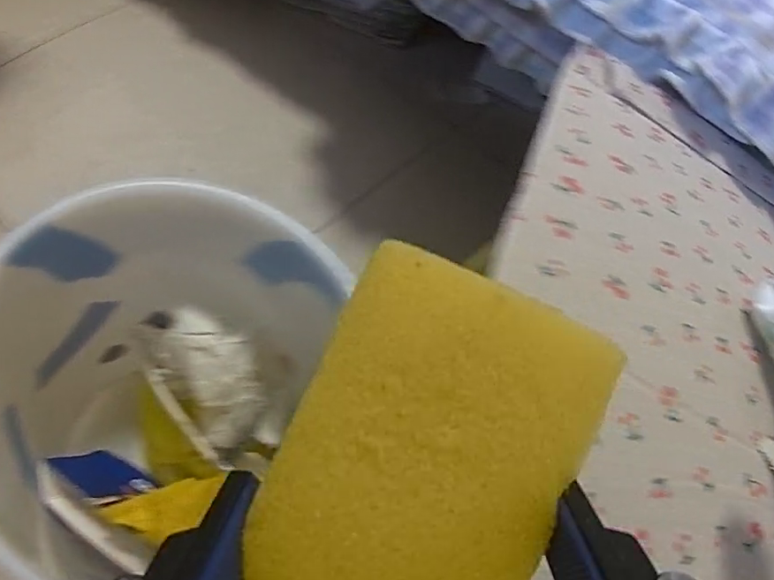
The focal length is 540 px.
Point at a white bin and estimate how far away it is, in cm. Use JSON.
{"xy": [35, 374], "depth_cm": 24.2}
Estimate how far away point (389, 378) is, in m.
0.106
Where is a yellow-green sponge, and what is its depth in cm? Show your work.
Position in the image: (399, 525)
Opposite edges: (296, 413), (550, 532)
Span in the image = √((550 - 296)² + (532 - 413)²) = 280 px
Physical span ≈ 5.6 cm
Depth = focal length · physical span / span in the image = 540 · 5.6 / 280 = 10.8 cm
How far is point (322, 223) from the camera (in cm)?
62.6
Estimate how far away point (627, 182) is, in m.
0.321
